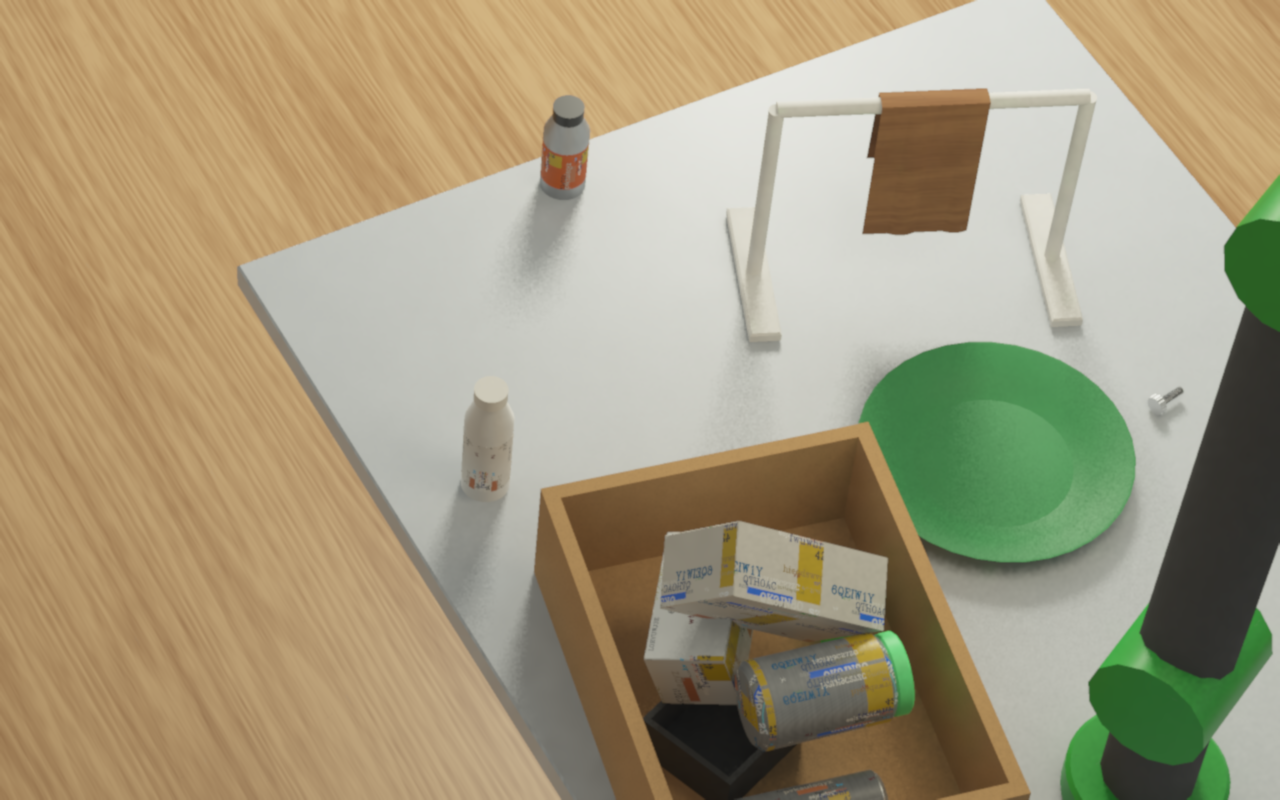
- depth of the box at (773, 582)
Answer in m. Tell me briefly.
- 3.14 m.
- depth of the bottle at (565, 149)
Answer in m. Tell me briefly.
- 3.62 m.
- depth of the plate at (1002, 450)
Answer in m. Tell me briefly.
- 3.51 m.
- depth of the spot at pixel (651, 552)
Answer in m. Tell me briefly.
- 3.40 m.
- depth of the spot at pixel (880, 182)
Answer in m. Tell me briefly.
- 3.53 m.
- depth of the spot at pixel (1043, 556)
Answer in m. Tell me briefly.
- 3.42 m.
- I'm checking: the spot at pixel (991, 795) further than 1.9 m from the camera? Answer yes or no.
- yes
